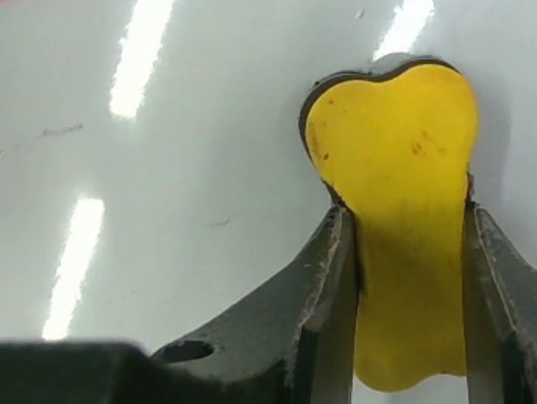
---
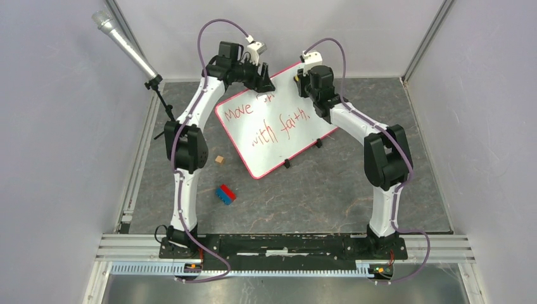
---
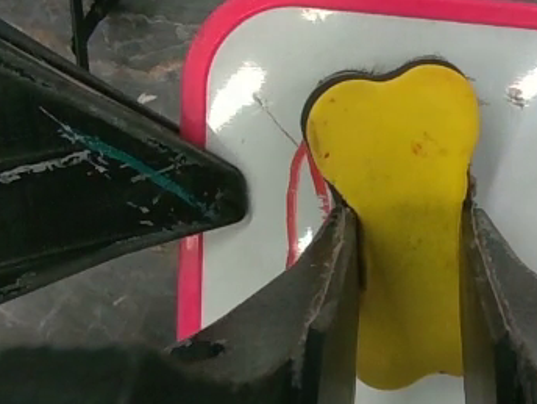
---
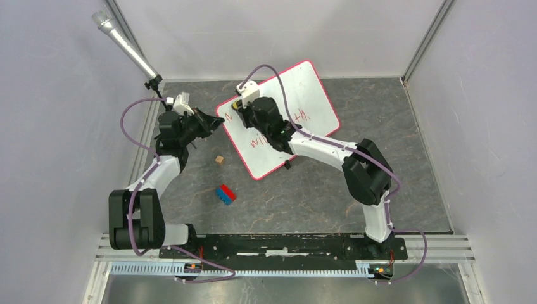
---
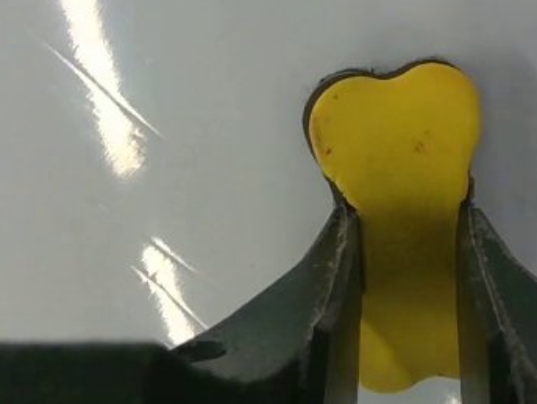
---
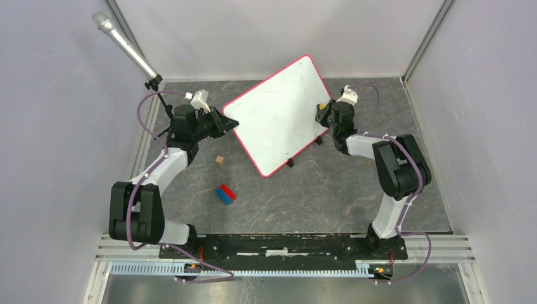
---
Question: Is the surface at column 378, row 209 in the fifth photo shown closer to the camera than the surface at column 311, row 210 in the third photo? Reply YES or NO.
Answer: YES

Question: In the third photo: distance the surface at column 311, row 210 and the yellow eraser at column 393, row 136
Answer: 4 centimeters

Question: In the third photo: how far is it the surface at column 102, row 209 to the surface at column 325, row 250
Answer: 6 centimeters

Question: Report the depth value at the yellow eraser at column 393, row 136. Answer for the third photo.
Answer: 14 centimeters

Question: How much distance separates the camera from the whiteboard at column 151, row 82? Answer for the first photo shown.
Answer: 15 centimeters

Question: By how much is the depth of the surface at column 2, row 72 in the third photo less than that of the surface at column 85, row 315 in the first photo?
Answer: 3 centimeters

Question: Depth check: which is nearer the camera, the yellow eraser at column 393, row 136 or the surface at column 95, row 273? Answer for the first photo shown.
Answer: The yellow eraser at column 393, row 136

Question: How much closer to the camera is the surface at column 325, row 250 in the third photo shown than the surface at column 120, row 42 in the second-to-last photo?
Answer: 4 centimeters

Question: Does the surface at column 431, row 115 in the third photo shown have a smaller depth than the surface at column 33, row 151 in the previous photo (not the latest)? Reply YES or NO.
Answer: YES

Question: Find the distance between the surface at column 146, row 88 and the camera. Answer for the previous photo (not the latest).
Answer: 16 centimeters

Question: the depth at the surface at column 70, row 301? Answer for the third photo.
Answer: 36 centimeters

